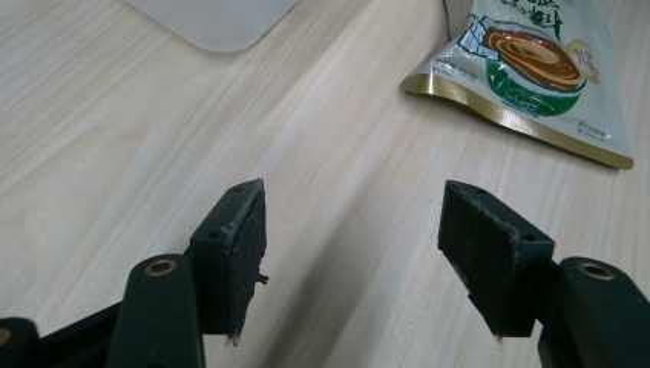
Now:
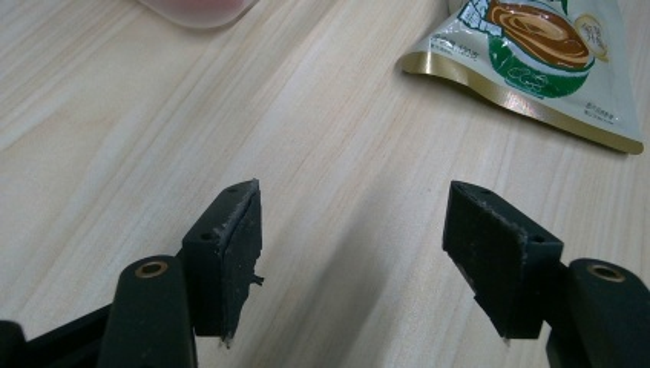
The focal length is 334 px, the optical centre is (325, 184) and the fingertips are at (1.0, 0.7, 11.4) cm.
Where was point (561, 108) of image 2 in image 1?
[555, 125]
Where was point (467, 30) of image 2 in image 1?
[466, 54]
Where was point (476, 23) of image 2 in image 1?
[474, 48]
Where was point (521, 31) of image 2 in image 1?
[517, 55]
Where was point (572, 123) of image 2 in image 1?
[565, 140]
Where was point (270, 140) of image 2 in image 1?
[285, 154]
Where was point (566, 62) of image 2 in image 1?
[558, 83]
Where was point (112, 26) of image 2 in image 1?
[144, 50]
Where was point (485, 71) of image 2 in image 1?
[483, 91]
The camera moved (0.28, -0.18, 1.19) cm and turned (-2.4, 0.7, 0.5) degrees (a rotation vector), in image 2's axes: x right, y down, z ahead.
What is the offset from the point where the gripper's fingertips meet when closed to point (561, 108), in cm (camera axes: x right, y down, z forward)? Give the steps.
In image 1: (555, 125)
Lens distortion: small
With the camera's turn undone = (555, 125) rotated by (2.4, -0.7, -0.5) degrees = (550, 109)
Shift in x = 550 - 561 = -11 px
Pixels from centre = 550 - 325 = 225 px
Depth = (focal length * move right - pixels from centre * move ahead) / shift = (334 * 0.28 - 225 * 1.19) / (-11) = (93.52 - 267.75) / (-11) = -174.23 / (-11) = 15.8 cm
Right of the camera ~ 11.3 cm
Down from the camera ~ -3.7 cm
From the fingertips = (right, down, depth) - fingertips = (11.3, -3.7, 15.8) - (1.0, 0.7, 11.4) = (10.3, -4.4, 4.4) cm
Between the fingers? no
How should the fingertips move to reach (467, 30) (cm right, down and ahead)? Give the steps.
In image 1: (466, 54)
Lens distortion: small
With the camera's turn undone = (466, 54) rotated by (2.4, -0.7, -0.5) degrees = (462, 37)
Shift in y = 37 - 30 = 7 px, too small to triangulate
Depth by eye ~ 15.0 cm
Right of the camera = (x - centre x) * depth / focal length = (467 - 325) * 15.0 / 334 = 6.4 cm
Down from the camera = (y - centre y) * depth / focal length = (30 - 184) * 15.0 / 334 = -6.9 cm
From the fingertips = (right, down, depth) - fingertips = (6.4, -6.9, 15.0) - (1.0, 0.7, 11.4) = (5.4, -7.6, 3.6) cm
Between the fingers? no
